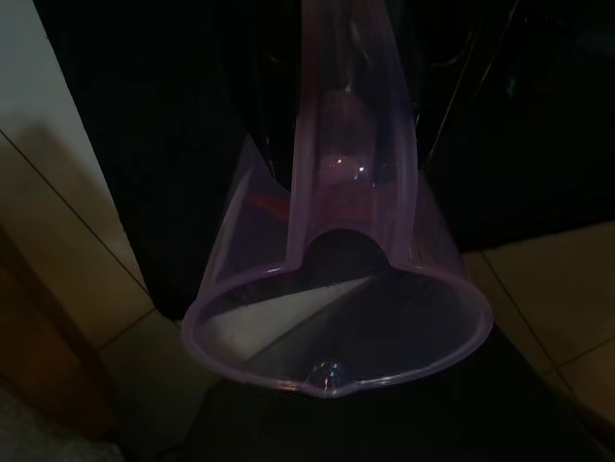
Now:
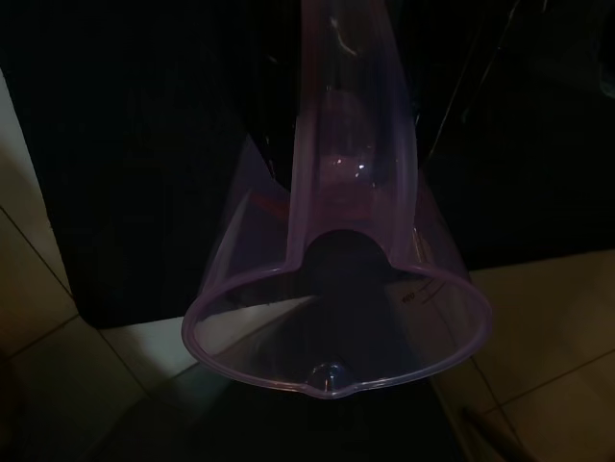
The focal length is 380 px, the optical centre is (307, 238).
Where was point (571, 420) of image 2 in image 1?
out of view
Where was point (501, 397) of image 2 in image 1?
[557, 359]
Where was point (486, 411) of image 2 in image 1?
[543, 373]
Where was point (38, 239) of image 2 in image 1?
[115, 242]
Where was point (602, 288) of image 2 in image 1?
out of view
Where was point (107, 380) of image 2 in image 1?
[183, 366]
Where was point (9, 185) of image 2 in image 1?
[86, 195]
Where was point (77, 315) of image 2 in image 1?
[154, 308]
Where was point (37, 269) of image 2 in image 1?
[116, 270]
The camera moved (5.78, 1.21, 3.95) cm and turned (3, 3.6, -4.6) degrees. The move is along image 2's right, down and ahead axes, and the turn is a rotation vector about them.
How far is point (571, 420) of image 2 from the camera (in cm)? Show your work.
Match in image 1: out of view, so can't triangulate
Depth ≈ 78.3 cm
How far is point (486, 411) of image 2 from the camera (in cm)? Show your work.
Match in image 1: (543, 373)
Lens distortion: small
With the camera's turn undone = (543, 373) rotated by (-3, -3.6, 4.6) degrees = (504, 408)
Shift in x = 504 - 486 = 18 px
Pixels from centre = 504 - 307 = 197 px
Depth = (focal length * move right - pixels from centre * move ahead) / shift = (380 * 5.78 - 197 * 3.95) / 18 = (2196.4 - 778.15) / 18 = 1418.25 / 18 = 78.8 cm
